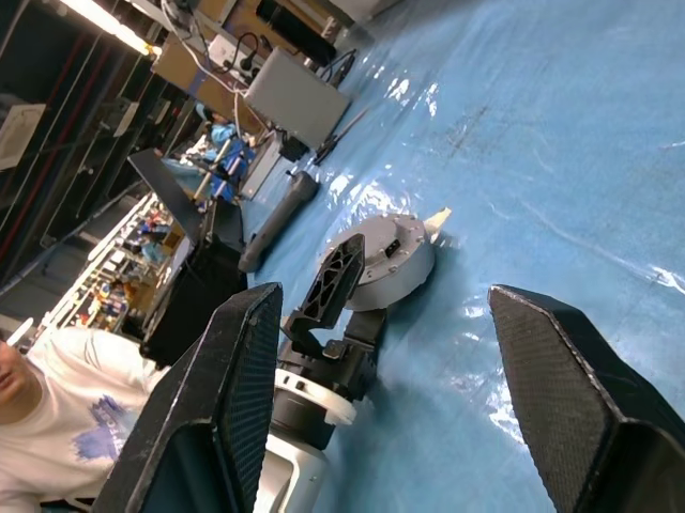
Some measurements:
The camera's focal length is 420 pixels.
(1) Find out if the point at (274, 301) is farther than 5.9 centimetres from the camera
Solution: Yes.
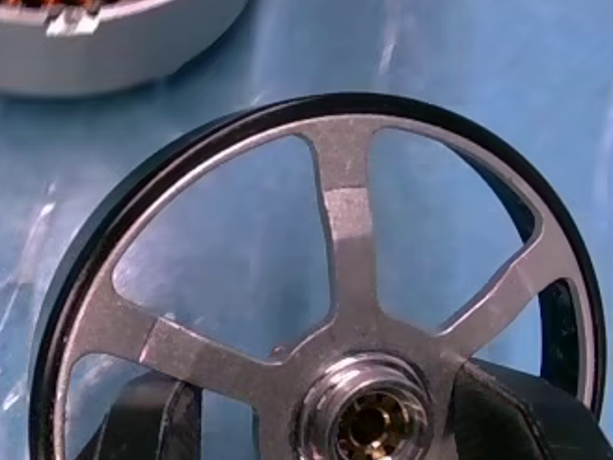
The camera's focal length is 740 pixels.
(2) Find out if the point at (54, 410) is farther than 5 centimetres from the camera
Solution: Yes.
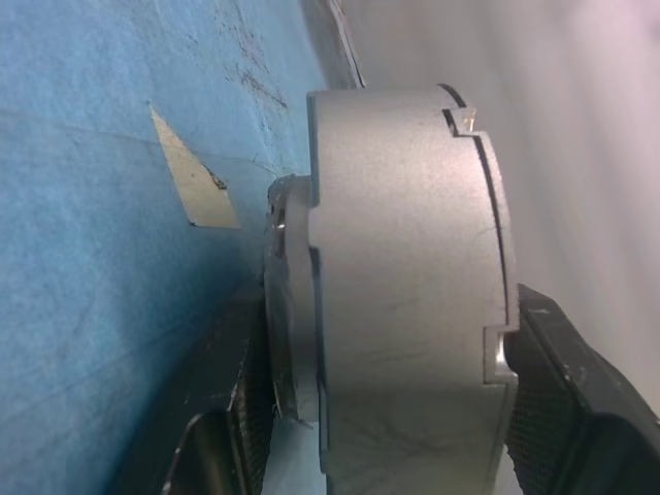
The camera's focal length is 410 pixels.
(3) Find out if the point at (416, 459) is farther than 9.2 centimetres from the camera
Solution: No.
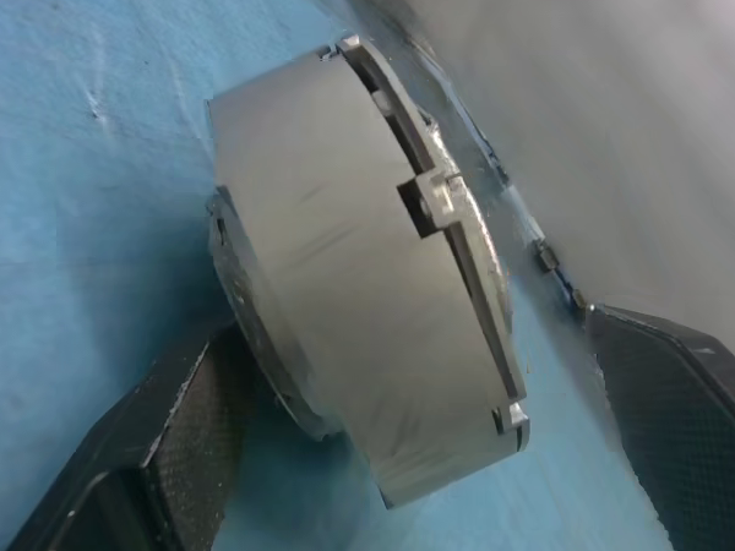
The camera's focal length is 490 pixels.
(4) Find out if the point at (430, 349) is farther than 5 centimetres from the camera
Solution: Yes.
